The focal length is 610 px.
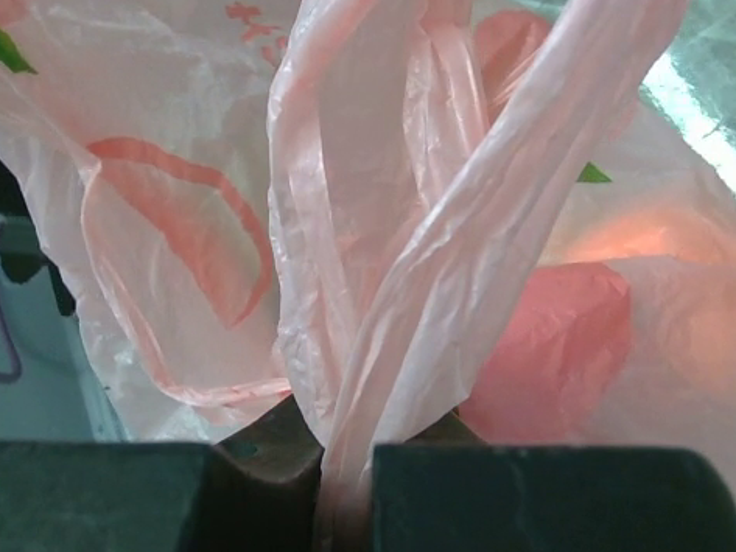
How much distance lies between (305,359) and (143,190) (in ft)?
0.34

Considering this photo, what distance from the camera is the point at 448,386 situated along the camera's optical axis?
8.7 cm

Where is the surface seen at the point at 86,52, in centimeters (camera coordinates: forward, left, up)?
(17.1, 7.8, 6.2)

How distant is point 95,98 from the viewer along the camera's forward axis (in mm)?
176

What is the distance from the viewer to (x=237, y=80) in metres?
0.18

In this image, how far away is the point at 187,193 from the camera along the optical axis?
18.2cm

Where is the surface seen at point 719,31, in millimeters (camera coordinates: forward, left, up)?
(233, -140, 97)

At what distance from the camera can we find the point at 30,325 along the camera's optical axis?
1.567 ft

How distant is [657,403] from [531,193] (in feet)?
0.37

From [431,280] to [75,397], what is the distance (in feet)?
1.39

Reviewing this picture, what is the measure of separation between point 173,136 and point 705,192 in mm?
174

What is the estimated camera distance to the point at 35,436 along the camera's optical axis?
46.2 centimetres

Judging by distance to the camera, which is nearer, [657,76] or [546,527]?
[546,527]

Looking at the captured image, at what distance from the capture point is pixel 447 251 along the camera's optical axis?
0.09 m

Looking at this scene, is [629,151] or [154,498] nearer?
[154,498]

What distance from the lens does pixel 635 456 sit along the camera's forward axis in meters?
0.03

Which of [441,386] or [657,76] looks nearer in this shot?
[441,386]
